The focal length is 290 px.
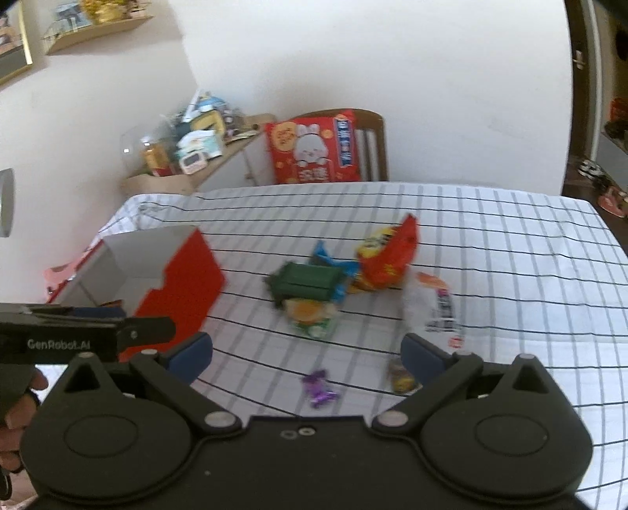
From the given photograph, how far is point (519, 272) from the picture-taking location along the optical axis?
325mm

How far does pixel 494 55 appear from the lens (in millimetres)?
672

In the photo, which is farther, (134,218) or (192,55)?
(192,55)

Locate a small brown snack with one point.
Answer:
(400,377)

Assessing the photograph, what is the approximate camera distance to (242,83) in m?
1.07

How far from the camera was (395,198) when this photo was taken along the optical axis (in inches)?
20.47

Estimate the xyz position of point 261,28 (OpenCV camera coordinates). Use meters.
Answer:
(-0.188, -0.959, 0.871)

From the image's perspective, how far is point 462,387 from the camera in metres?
0.07

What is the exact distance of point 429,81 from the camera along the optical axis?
0.85 meters

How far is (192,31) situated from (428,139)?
1.14m

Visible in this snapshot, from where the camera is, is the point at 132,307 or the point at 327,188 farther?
the point at 327,188

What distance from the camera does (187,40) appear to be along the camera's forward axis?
3.124 ft

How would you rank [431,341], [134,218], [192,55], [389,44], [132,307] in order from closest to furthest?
[431,341], [132,307], [134,218], [389,44], [192,55]

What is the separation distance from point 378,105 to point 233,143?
0.57 m

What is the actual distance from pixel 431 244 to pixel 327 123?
31.23 inches

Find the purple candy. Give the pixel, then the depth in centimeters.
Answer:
[320, 388], 28.4 centimeters

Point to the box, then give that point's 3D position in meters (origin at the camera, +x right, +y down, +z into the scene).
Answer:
(185, 283), at (-0.165, 0.021, 0.367)

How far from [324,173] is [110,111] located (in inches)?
33.58

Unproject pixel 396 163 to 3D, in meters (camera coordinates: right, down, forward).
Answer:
(0.367, -0.434, 1.129)

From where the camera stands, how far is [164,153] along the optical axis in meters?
0.79
